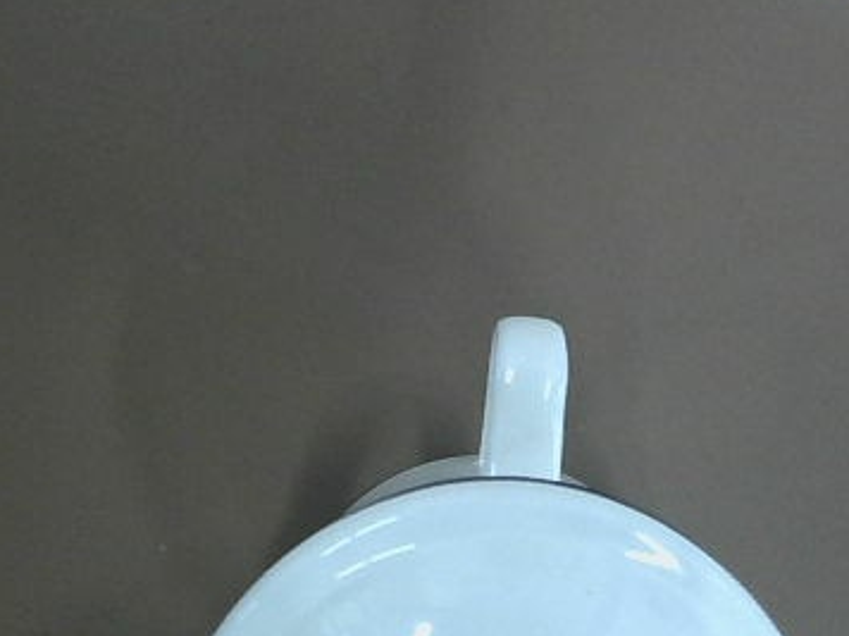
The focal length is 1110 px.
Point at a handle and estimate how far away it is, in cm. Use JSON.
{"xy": [525, 372], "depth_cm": 21.0}
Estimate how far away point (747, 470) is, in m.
0.291
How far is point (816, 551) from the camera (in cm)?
29.0
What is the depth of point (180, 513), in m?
0.293
